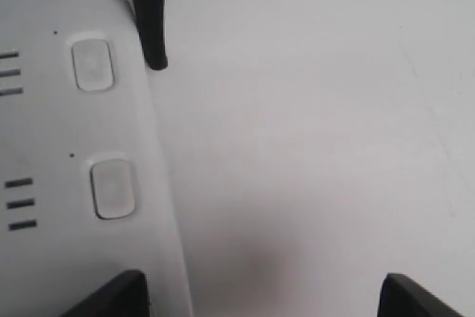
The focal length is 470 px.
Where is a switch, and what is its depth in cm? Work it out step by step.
Location: (111, 175)
Edges: (109, 160), (116, 217)
Size in pixels = √((116 − 109)² + (217 − 160)²) = 57 px
Actual size ≈ 1.7 cm
Depth = focal length × actual size ÷ size in pixels = 470 × 1.7 ÷ 57 = 14.0 cm
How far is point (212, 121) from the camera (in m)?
0.174
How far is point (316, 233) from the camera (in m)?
0.168
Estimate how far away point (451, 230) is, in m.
0.176
